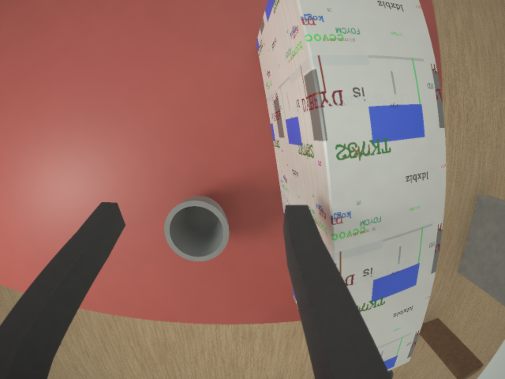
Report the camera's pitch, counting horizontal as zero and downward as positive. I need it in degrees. 77°
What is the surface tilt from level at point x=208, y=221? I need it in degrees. 0°
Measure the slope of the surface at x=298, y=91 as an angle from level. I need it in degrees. 90°
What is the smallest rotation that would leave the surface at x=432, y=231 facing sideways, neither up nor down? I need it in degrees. 90°
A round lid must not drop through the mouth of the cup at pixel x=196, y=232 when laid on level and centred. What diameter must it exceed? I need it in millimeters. 41mm
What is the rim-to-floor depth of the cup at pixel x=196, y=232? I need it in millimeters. 35mm
